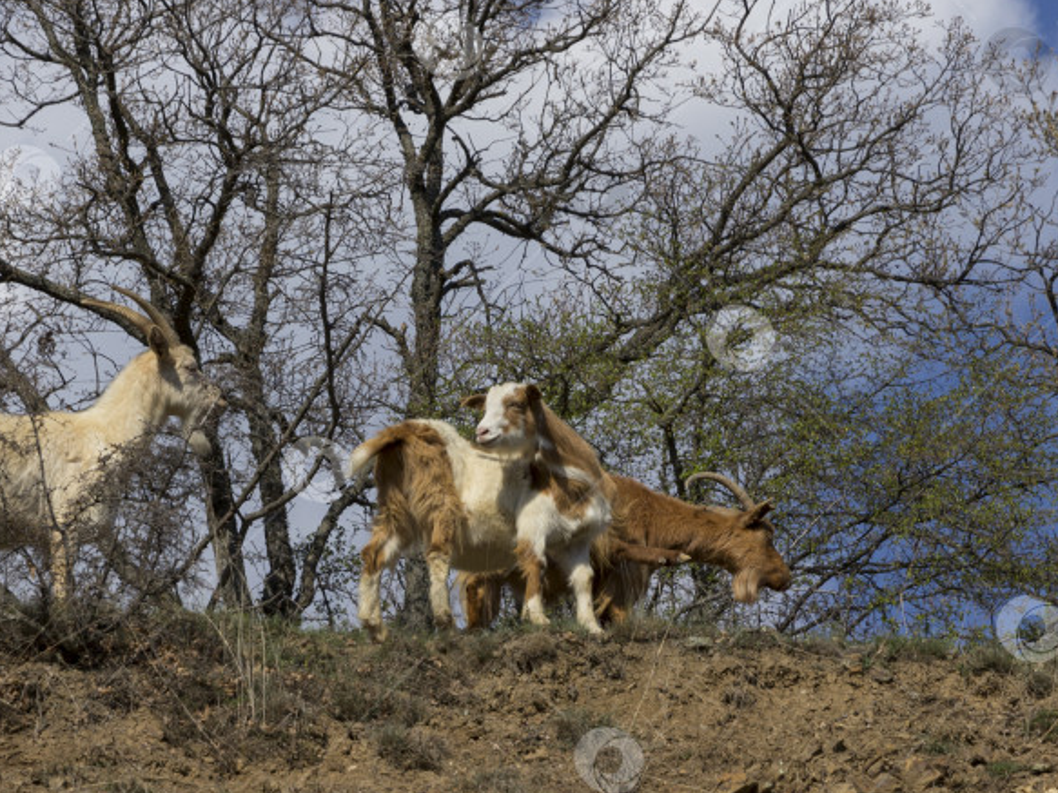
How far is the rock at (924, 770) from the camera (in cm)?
1028.9
